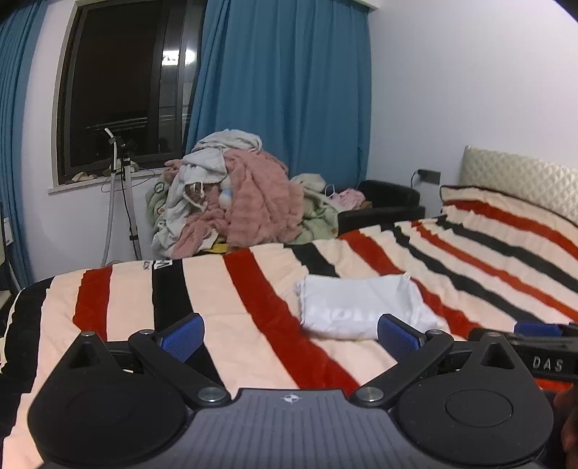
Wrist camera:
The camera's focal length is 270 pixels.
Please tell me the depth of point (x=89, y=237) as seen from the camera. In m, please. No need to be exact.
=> Depth: 1.49 m.
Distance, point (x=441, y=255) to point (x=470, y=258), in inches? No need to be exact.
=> I'd say 5 in.
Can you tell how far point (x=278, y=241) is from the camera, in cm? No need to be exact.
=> Roughly 148 cm from the viewpoint.
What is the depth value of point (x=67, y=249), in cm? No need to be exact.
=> Close to 142 cm.
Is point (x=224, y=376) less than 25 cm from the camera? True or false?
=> False
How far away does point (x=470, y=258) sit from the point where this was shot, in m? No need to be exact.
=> Looks like 0.85 m.
